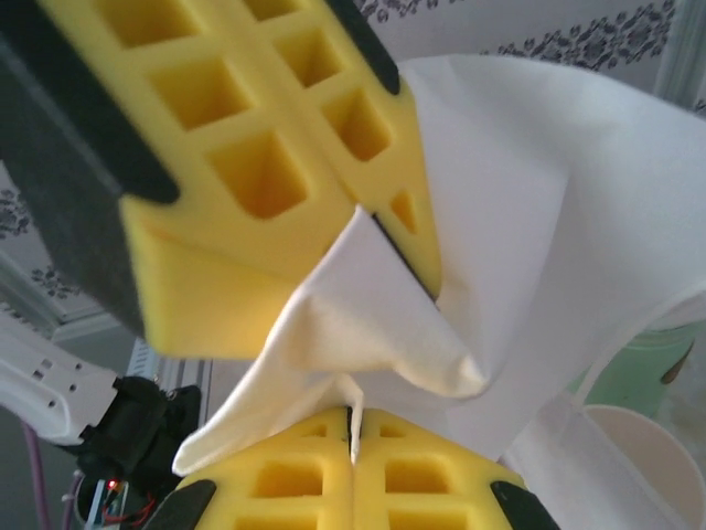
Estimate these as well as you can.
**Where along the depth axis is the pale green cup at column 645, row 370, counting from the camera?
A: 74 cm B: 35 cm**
B: 35 cm

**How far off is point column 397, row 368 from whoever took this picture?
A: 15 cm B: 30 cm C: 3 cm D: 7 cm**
D: 7 cm

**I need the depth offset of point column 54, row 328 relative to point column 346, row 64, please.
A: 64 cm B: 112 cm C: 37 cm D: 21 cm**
A: 64 cm

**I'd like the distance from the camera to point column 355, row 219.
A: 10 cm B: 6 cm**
B: 6 cm

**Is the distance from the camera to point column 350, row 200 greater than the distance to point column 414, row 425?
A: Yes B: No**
B: No

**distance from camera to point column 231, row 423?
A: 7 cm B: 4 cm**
A: 7 cm

